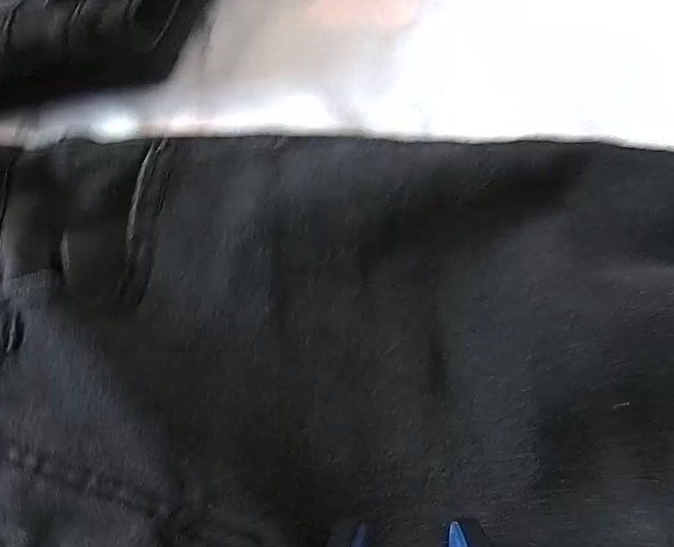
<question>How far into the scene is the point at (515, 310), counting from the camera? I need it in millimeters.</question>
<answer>193 mm</answer>
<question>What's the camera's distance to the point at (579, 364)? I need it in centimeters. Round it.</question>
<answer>18 cm</answer>
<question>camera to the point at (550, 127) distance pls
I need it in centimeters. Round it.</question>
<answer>30 cm</answer>
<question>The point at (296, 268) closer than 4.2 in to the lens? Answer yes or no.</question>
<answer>no</answer>
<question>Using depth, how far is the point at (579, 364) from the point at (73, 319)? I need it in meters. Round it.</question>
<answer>0.15 m</answer>
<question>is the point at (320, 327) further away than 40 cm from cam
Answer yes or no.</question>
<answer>no</answer>
